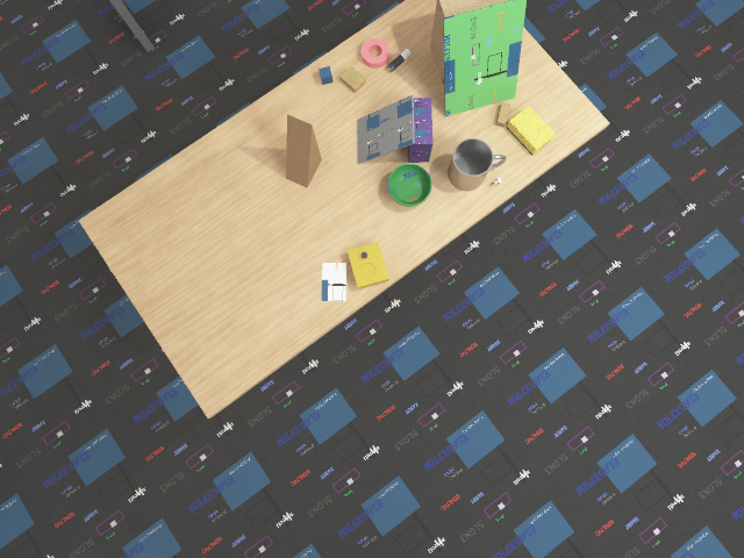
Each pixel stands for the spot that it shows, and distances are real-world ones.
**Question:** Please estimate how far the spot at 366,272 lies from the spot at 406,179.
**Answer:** 23.8 centimeters

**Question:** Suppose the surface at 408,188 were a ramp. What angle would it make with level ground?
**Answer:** 0°

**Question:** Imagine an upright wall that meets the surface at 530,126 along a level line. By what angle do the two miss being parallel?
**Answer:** 90°

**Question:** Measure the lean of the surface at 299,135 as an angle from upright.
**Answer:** 24°

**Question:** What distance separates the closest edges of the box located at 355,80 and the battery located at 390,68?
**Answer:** 5.9 centimeters

